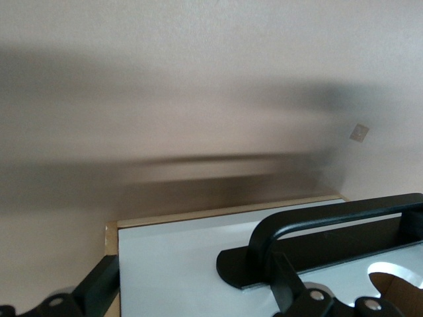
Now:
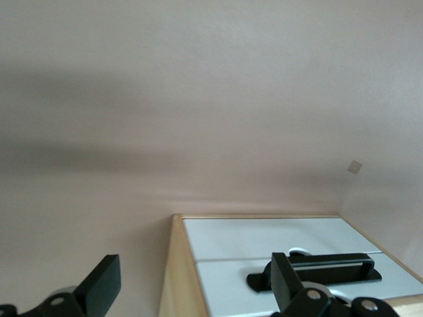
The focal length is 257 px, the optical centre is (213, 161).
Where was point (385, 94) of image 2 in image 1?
[404, 21]
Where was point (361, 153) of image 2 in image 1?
[368, 112]
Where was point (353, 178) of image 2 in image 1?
[358, 147]
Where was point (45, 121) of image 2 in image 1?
out of view
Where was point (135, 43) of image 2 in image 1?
out of view
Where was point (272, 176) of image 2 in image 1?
[248, 154]
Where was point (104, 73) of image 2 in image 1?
out of view
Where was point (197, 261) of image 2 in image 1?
[128, 308]
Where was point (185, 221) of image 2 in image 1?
[119, 232]
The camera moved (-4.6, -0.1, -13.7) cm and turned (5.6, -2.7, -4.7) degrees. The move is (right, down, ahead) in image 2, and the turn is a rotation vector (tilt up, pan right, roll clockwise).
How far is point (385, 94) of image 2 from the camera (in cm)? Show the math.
In image 1: (404, 21)
Lens distortion: small
Corrected for the turn = (404, 21) rotated by (-5.6, 2.7, 4.7) degrees = (424, 64)
Disparity in x = 424 - 385 = 39 px
Pixels from centre = 424 - 213 = 211 px
Depth = (focal length · move right - pixels from centre · move ahead) / disparity = (257 · (-4.6) - 211 · (-13.7)) / 39 = (-1182.2 - (-2890.7)) / 39 = 1708.5 / 39 = 43.8 cm
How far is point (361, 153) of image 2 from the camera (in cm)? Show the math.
In image 1: (368, 112)
Lens distortion: small
Corrected for the turn = (368, 112) rotated by (-5.6, 2.7, 4.7) degrees = (386, 150)
Disparity in x = 386 - 361 = 25 px
Pixels from centre = 386 - 213 = 173 px
Depth = (focal length · move right - pixels from centre · move ahead) / disparity = (257 · (-4.6) - 173 · (-13.7)) / 25 = (-1182.2 - (-2370.1)) / 25 = 1187.9 / 25 = 47.5 cm
